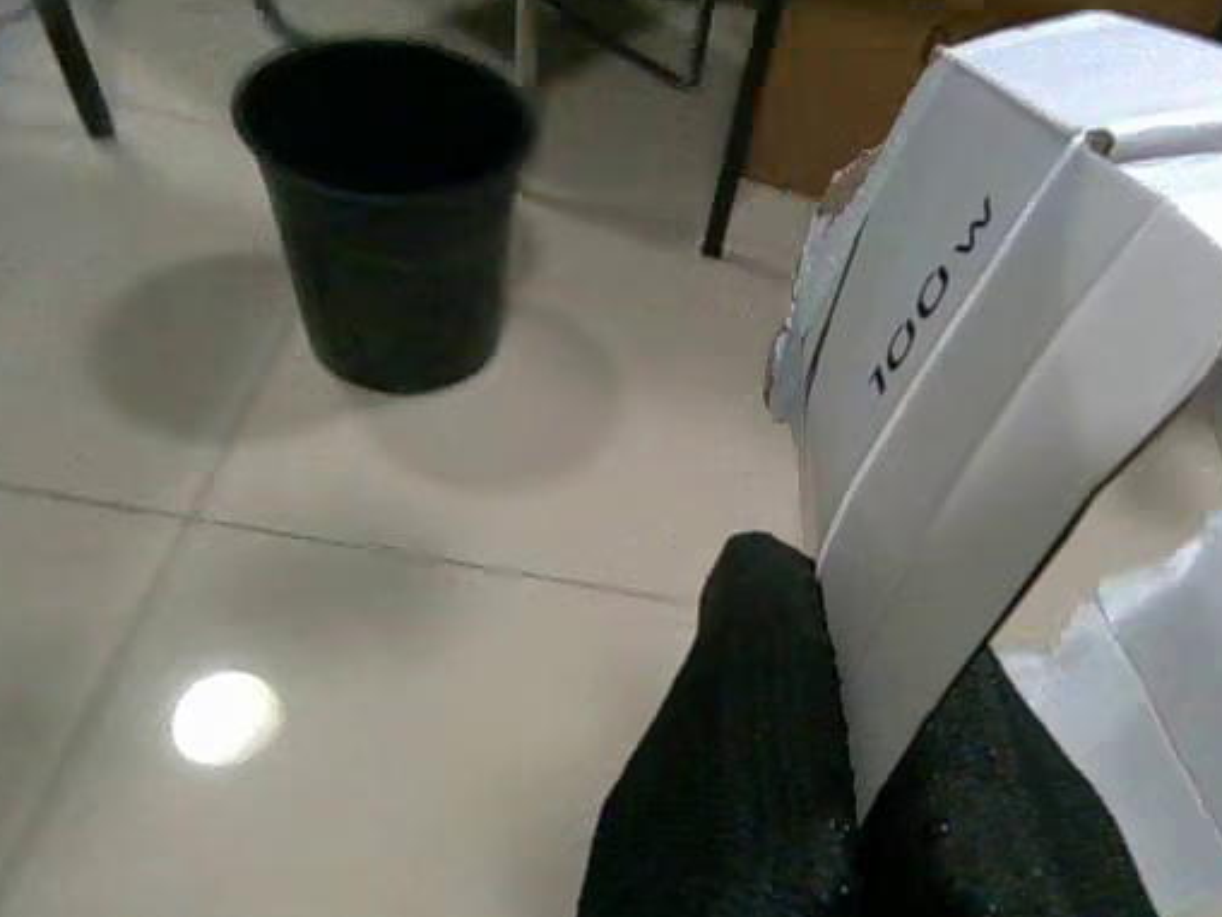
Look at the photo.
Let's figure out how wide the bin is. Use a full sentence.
The bin has a width of 226 millimetres.
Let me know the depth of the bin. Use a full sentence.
The z-distance from the camera to the bin is 799 millimetres.
